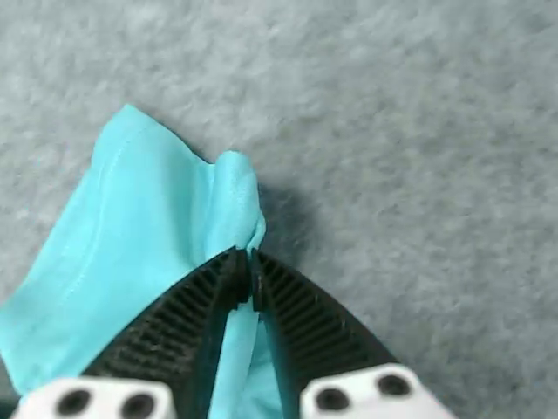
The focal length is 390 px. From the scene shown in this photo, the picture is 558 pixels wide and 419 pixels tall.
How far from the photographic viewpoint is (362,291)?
0.172 m

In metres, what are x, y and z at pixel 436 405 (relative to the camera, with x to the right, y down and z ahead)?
(0.030, 0.037, 0.074)

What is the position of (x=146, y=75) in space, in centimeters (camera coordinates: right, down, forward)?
(-5.6, -5.6, 17.5)

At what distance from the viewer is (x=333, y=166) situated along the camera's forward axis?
170 mm

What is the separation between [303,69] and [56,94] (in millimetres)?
110

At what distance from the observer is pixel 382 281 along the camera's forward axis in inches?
6.73

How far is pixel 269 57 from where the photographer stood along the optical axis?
0.170 m

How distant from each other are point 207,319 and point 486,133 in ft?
0.453

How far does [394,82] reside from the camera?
167mm

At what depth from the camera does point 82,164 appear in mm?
178

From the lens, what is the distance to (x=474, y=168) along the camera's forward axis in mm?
167

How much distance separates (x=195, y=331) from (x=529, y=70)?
16.6 centimetres

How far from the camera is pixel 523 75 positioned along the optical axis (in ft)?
0.537

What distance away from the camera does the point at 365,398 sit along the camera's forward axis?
7.4 centimetres

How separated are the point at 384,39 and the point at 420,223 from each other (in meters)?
0.079

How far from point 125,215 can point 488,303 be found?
0.154 m

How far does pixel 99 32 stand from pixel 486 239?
0.622ft

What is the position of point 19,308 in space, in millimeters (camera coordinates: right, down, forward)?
(-101, 42, 158)
